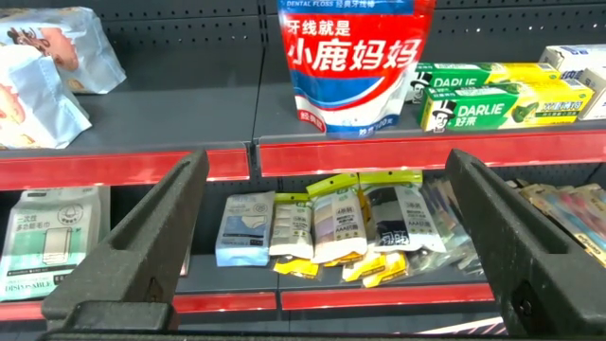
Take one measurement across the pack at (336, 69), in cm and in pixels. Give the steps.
Physical span ≈ 13.2 cm
Opposite edges: (289, 69), (414, 69)
Apparent span = 414 − 289 = 125 px
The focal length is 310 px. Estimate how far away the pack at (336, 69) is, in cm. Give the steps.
Distance = focal length × physical span / apparent span = 310 × 13.2 / 125 = 32.7 cm
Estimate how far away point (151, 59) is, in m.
0.553
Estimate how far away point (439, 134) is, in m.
0.379
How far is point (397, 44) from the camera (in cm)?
30.6
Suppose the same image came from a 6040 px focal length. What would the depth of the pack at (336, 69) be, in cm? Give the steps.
Distance = focal length × physical span / apparent span = 6040 × 13.2 / 125 = 637.8 cm
